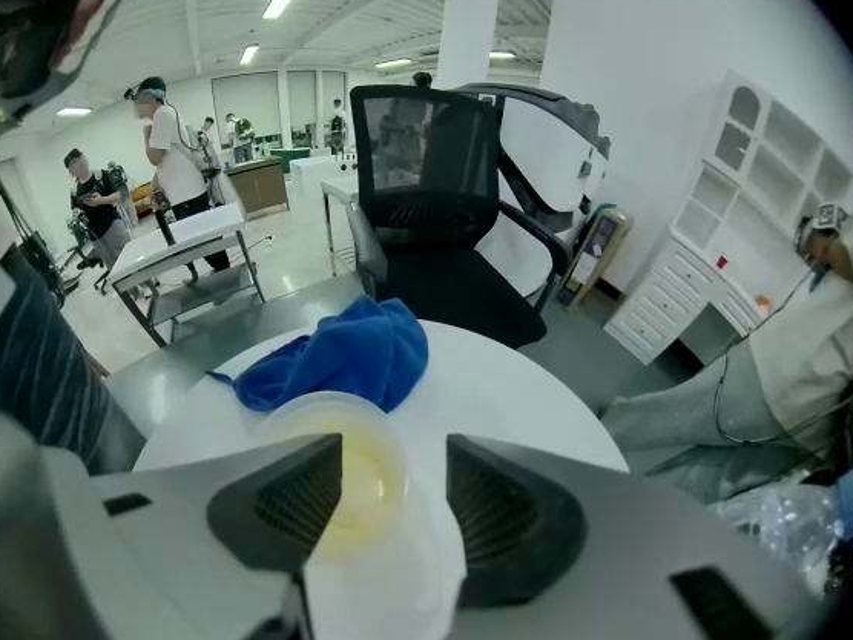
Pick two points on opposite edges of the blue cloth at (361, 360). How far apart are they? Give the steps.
True span ≈ 16.9 cm
Edge pixels: (267, 410), (423, 329)
Span in the image = √((423 - 267)² + (410 - 329)²) = 176 px
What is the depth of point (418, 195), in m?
0.64
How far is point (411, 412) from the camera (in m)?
0.20
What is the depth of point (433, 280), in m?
0.69
